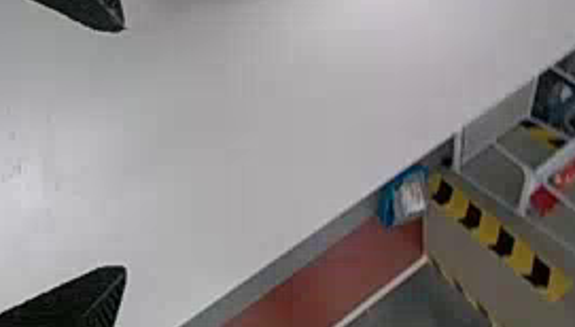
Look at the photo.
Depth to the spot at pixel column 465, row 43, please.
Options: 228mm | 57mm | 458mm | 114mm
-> 458mm
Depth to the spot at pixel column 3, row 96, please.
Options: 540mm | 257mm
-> 257mm
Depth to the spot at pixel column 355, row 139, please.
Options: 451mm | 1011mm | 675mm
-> 451mm
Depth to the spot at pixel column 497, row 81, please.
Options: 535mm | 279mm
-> 535mm
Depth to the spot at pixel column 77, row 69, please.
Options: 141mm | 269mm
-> 269mm
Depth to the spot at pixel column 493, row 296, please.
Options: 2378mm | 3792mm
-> 2378mm
